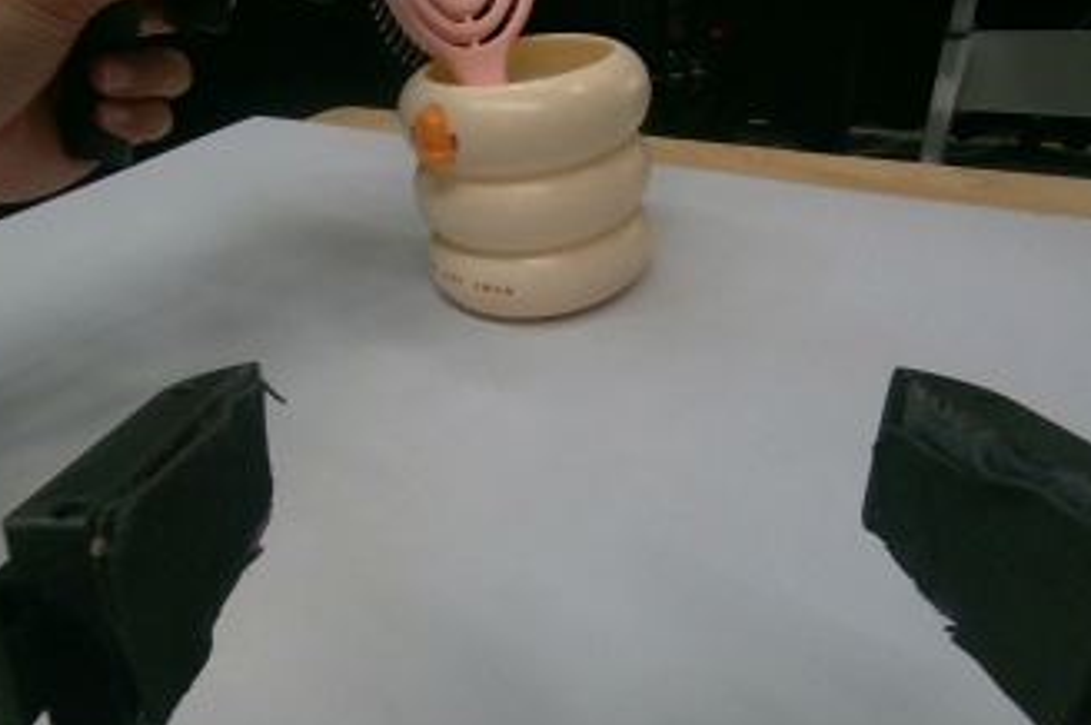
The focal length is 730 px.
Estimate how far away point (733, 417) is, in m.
0.246
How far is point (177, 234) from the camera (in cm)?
45.2
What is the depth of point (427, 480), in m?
0.242
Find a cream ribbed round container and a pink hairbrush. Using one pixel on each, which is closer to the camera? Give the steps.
Cream ribbed round container: pixel (527, 144), depth ≈ 26.3 cm
Pink hairbrush: pixel (457, 8), depth ≈ 29.3 cm
Comparison: 26.3 < 29.3
Answer: cream ribbed round container
